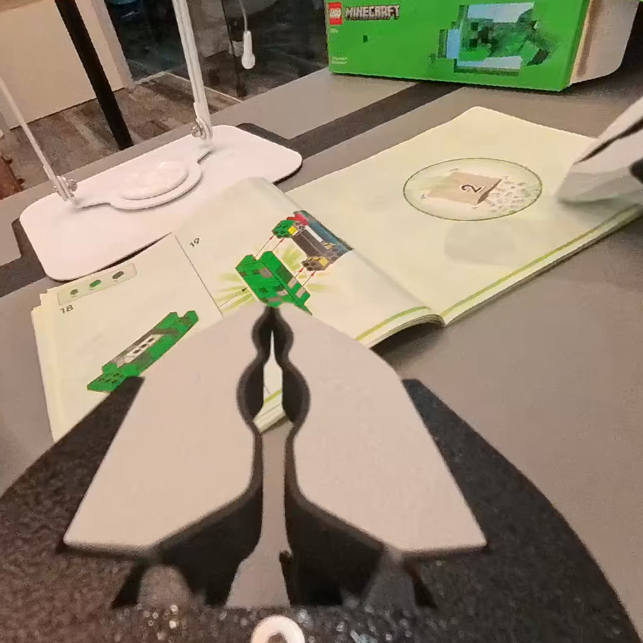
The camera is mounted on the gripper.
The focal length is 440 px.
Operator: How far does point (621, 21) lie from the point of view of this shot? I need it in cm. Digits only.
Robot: 37.8
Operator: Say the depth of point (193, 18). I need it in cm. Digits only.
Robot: 332.6
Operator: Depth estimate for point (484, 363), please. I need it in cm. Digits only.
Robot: 20.9
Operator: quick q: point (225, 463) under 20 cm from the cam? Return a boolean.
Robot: true
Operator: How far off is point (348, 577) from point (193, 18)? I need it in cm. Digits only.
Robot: 411.1
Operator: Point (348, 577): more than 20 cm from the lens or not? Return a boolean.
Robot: false
